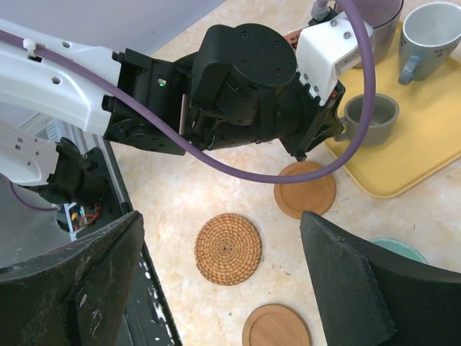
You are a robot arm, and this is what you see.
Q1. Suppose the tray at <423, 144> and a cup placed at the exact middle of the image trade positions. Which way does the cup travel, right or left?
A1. right

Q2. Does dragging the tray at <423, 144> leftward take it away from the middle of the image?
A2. no

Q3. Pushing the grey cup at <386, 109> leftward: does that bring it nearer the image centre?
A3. yes

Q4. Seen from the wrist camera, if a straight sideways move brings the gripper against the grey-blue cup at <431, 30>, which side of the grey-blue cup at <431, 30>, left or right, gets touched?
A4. left

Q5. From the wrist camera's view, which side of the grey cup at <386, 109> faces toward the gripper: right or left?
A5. left

